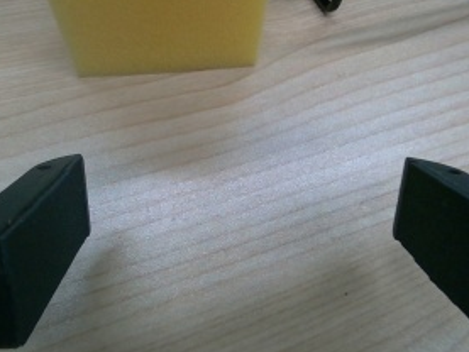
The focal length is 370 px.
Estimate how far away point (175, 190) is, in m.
0.119
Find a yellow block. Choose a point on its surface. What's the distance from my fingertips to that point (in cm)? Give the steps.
Where the fingertips would meet: at (236, 176), depth ≈ 11.4 cm
Yellow block: at (158, 9), depth ≈ 11.7 cm
Ahead = object depth - fingertip depth = 11.7 - 11.4 = 0.3 cm
Right of the fingertips ≈ -2.5 cm
Down from the fingertips ≈ -5.3 cm
Distance = √(ahead² + right² + down²) = √(0.3² + (-2.5)² + (-5.3)²) = 5.9 cm
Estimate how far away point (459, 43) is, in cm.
15.7
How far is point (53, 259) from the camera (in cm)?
7.4
